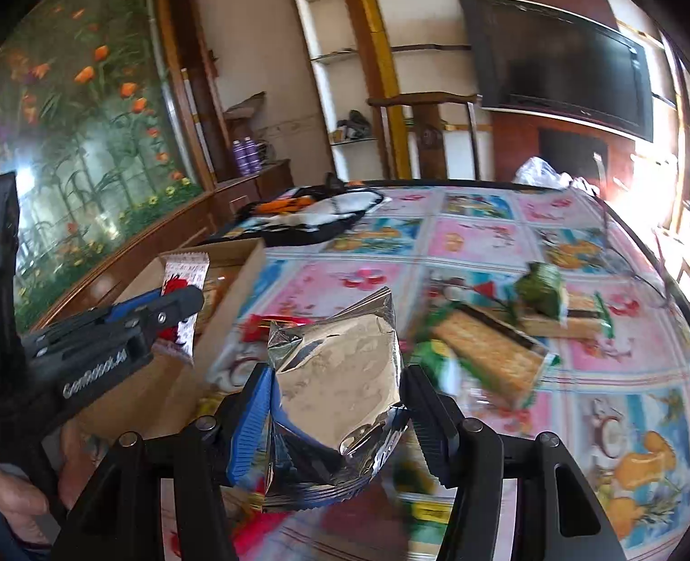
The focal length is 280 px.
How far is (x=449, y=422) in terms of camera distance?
73 mm

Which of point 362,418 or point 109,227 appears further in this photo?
point 109,227

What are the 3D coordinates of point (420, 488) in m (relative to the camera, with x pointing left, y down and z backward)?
(-0.038, 0.101, -0.106)

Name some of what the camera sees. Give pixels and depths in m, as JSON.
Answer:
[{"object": "bench", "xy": [477, 237], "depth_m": 0.347}]

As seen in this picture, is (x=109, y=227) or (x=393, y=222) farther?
(x=109, y=227)

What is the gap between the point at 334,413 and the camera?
0.311 feet

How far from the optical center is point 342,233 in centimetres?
42.8

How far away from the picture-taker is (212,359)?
231 millimetres

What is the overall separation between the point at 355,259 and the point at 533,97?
1428mm

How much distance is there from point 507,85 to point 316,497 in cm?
159.5

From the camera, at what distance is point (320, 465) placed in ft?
0.270

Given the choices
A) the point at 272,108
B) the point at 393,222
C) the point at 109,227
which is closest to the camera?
the point at 393,222

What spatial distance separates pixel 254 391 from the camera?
0.294ft

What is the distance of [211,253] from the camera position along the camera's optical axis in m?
0.379

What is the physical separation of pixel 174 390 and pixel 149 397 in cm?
8.2

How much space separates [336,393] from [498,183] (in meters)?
0.615

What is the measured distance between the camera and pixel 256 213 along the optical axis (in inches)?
22.18

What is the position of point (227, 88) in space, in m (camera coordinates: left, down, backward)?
(0.788, -1.347, -1.476)
